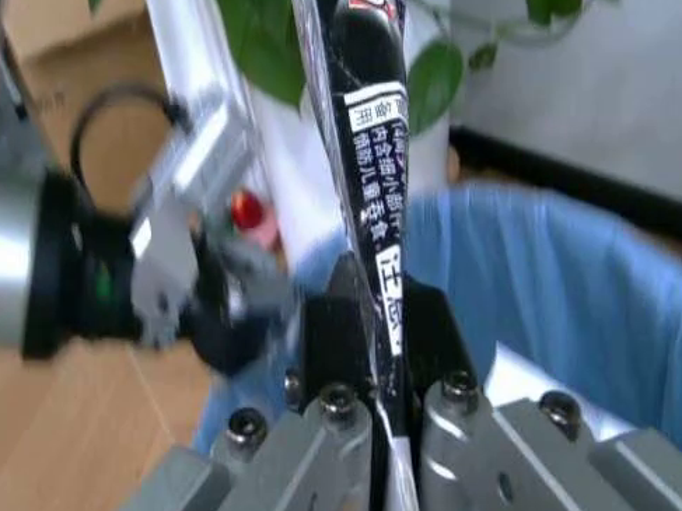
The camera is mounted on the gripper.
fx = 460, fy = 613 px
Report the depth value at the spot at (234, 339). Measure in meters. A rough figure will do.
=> 0.23 m
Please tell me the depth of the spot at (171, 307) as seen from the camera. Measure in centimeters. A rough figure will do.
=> 22 cm
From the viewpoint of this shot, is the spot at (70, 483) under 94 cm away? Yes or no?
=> yes
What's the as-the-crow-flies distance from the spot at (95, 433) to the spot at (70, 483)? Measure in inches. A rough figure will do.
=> 3 in
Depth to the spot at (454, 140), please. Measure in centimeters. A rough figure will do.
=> 116 cm
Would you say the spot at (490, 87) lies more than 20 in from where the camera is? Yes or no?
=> yes
